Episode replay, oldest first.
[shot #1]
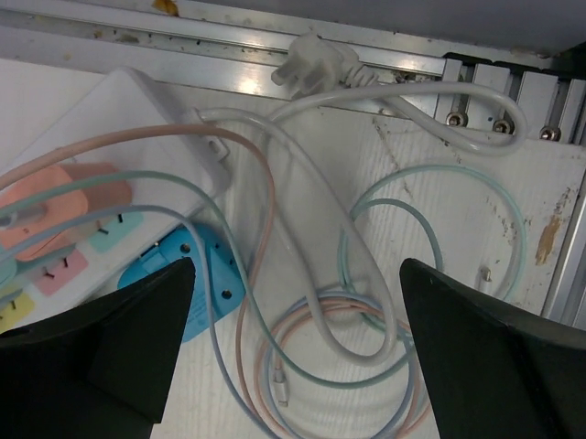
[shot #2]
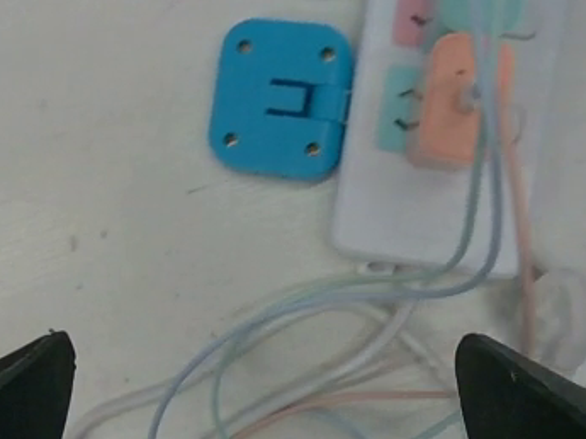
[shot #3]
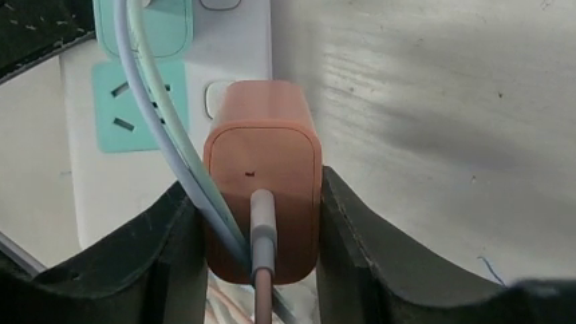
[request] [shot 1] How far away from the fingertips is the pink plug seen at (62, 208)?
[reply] The distance from the fingertips to the pink plug seen at (62, 208) is 9.8 centimeters.
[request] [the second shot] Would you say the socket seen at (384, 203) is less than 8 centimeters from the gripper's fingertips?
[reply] No
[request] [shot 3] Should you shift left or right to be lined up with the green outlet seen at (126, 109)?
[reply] Aligning the TCP with the green outlet seen at (126, 109) requires a shift to the left.
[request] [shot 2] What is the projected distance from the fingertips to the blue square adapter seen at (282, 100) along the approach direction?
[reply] The approach depth from the fingertips to the blue square adapter seen at (282, 100) is about 15.2 centimeters.
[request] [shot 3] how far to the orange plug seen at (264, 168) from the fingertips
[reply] The Euclidean distance from the gripper fingertips to the orange plug seen at (264, 168) is 3.3 centimeters.
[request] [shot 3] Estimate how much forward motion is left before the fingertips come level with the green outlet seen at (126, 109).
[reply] The axial distance from the jaws to the green outlet seen at (126, 109) is 4.5 centimeters.
